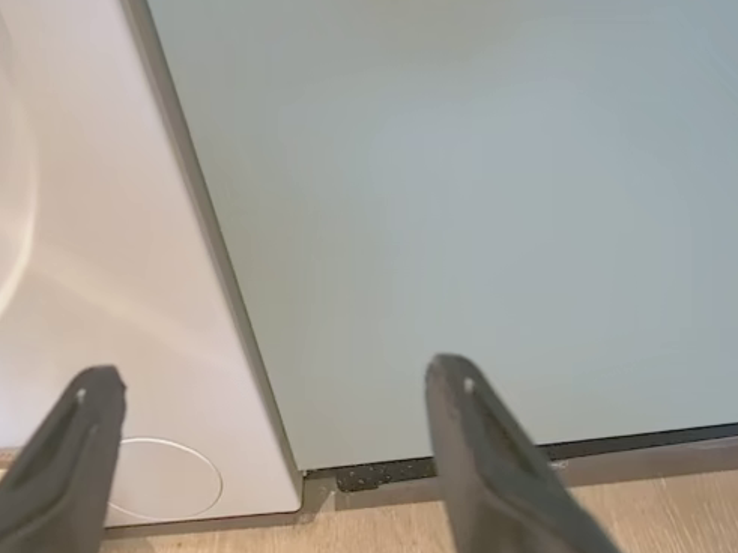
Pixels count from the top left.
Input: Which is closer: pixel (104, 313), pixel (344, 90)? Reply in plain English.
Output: Pixel (344, 90) is nearer.
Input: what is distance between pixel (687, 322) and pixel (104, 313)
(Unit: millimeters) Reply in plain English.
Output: ~375 mm
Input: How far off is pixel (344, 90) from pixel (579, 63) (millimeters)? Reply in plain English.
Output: Around 118 mm.
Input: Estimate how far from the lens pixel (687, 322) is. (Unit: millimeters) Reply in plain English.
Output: It's 493 mm away.
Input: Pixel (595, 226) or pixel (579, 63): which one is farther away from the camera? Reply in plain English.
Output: That would be pixel (595, 226).
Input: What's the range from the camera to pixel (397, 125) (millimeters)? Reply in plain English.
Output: I'd say 396 mm.
